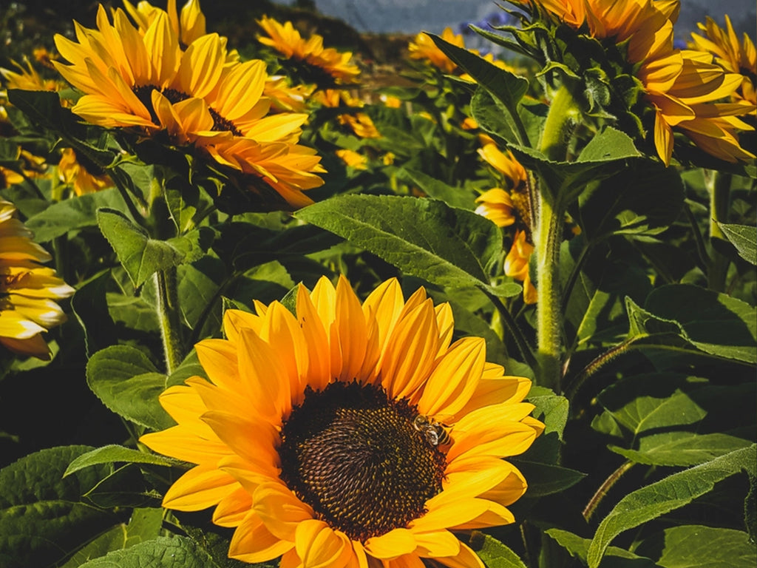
### What is the true 3D distance from the hairy stem @ [715, 231] to the thick green stem @ [552, 241]? Use m. Roughly is fine. Format: JSON
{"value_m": 0.25}

### I want to know how far the sunflower center disc @ [358, 459] is from the large green leaf @ [414, 234]. Use m. Roughly is fine. Format: JSON
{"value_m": 0.17}

### Quick one: depth of the large green leaf @ [414, 234]? Use m. Roughly is fine. Format: JSON
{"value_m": 0.65}

### Give the true size of the sunflower in background @ [510, 211] along its longest axis. Use m. Roughly is fine. Format: JSON
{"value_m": 0.14}

### Tell me if the thick green stem @ [552, 241] is wider than 0.031 m. Format: JSON
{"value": false}

### Across, is the sunflower center disc bigger than 0.032 m? Format: JSON
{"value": true}

